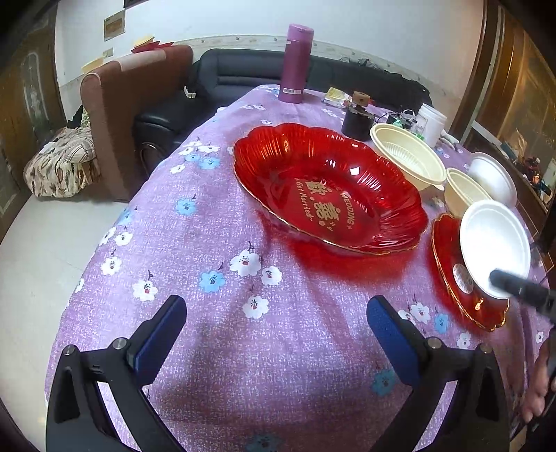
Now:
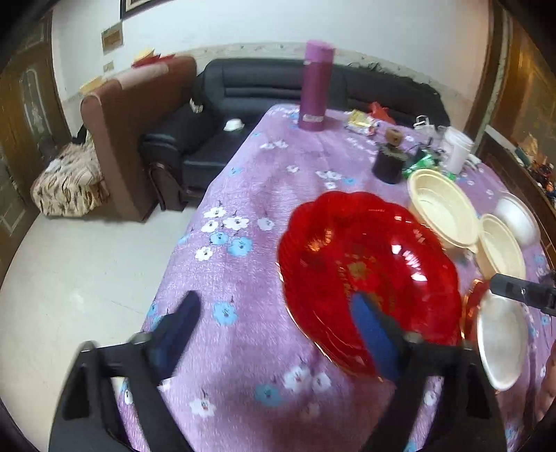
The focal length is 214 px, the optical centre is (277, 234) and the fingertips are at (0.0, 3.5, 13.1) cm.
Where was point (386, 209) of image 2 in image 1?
[345, 140]
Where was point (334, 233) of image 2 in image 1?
[293, 154]
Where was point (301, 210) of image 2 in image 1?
[261, 129]
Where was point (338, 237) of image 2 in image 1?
[298, 160]
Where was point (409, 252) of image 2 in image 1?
[367, 175]
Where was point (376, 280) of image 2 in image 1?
[334, 197]
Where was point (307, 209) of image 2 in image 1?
[267, 129]
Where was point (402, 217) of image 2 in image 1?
[359, 145]
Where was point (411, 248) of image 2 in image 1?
[369, 171]
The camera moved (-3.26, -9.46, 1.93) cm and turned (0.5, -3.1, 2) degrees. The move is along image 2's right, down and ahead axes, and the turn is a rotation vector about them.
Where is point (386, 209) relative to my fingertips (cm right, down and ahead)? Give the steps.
Match in image 1: (345, 140)
Lens distortion: too large to triangulate
Depth ≈ 22.7 cm
Right of the camera ≈ 12.9 cm
Down from the camera ≈ -2.9 cm
Offset = (right, down, depth) − fingertips = (12.9, -2.9, 22.7) − (0.0, 3.5, 13.1) = (12.9, -6.4, 9.6) cm
Would closing now pinch that exact spot? no
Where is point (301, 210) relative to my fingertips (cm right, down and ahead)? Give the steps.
Match in image 1: (261, 129)
Lens distortion: too large to triangulate
Depth ≈ 20.3 cm
Right of the camera = (x − centre x) × depth / focal length = (301 − 277) × 20.3 / 214 = 2.3 cm
Down from the camera = (y − centre y) × depth / focal length = (210 − 234) × 20.3 / 214 = -2.3 cm
Offset = (right, down, depth) − fingertips = (2.3, -2.3, 20.3) − (0.0, 3.5, 13.1) = (2.3, -5.8, 7.2) cm
Would closing now pinch that exact spot? no
